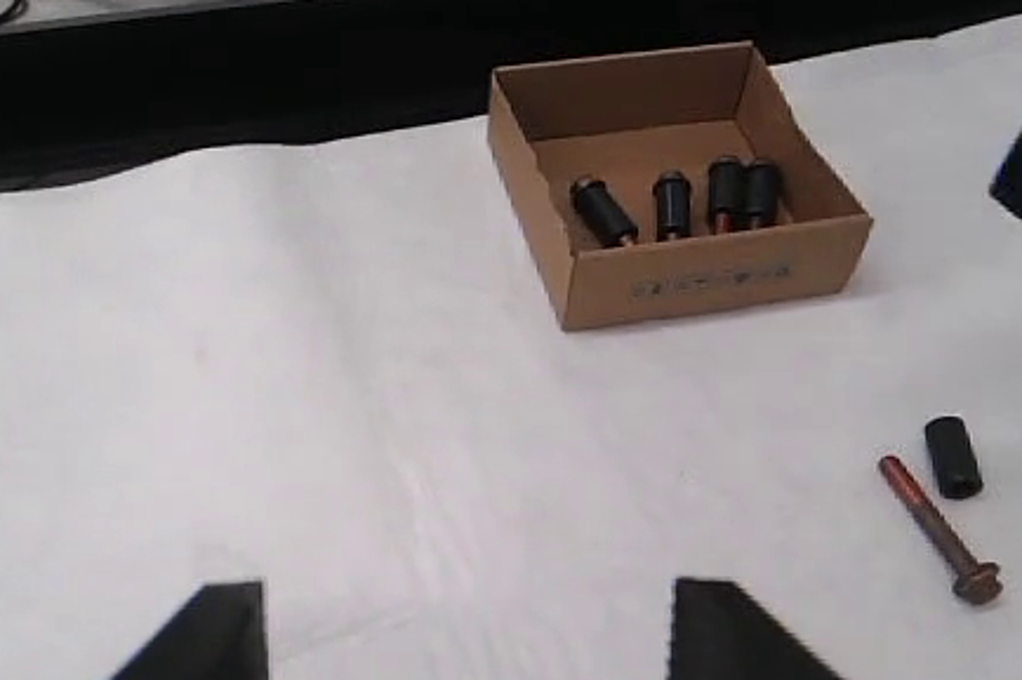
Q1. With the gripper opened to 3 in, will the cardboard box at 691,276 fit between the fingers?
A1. No

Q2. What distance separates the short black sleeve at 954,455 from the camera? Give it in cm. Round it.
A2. 52 cm

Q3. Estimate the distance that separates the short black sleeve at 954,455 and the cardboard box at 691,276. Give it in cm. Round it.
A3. 14 cm

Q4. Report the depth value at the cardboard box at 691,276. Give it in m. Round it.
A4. 0.56 m

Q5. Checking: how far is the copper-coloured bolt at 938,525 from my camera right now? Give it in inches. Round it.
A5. 20 in

